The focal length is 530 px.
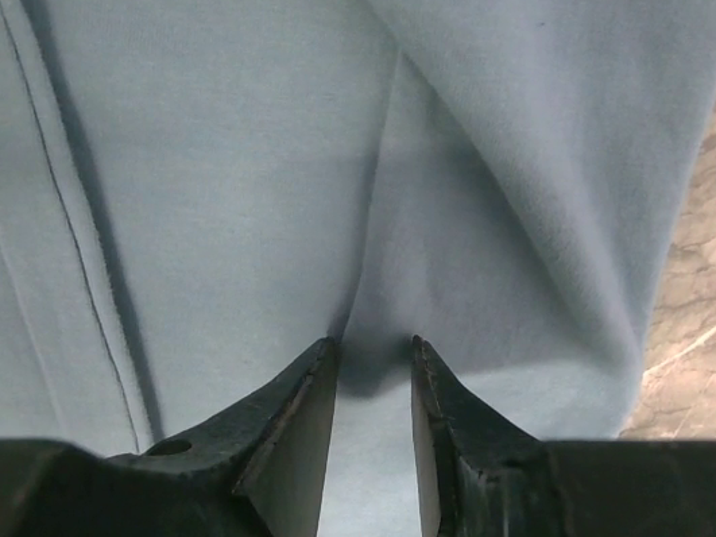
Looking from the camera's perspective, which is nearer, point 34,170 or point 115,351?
point 34,170

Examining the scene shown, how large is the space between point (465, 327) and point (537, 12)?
0.268 feet

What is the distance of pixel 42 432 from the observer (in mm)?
164

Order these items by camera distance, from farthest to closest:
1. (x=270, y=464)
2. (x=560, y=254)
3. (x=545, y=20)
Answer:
(x=560, y=254) > (x=545, y=20) > (x=270, y=464)

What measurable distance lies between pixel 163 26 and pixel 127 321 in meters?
0.08

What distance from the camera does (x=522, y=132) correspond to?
122 mm

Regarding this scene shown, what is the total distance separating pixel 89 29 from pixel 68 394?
101mm

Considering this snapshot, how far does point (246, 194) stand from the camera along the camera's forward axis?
0.13 m

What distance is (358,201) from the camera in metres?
0.14

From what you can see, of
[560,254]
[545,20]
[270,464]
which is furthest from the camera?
[560,254]

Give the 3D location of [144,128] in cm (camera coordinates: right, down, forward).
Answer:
(-4.9, -3.2, 12.6)

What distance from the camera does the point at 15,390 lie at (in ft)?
0.52

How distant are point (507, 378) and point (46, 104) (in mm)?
140

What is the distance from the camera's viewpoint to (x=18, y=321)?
0.15 metres

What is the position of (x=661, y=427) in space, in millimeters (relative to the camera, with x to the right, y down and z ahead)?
(106, 55, 176)

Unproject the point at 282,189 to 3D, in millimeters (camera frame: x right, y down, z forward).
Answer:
(-18, -19, 133)

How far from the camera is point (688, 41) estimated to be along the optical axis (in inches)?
4.68

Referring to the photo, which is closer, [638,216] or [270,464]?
[270,464]

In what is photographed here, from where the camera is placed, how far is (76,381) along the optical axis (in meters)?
0.16

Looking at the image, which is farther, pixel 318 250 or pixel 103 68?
pixel 318 250

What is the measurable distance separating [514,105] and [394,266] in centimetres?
5.0

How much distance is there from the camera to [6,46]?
0.12 metres

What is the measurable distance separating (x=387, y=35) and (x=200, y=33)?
41 millimetres
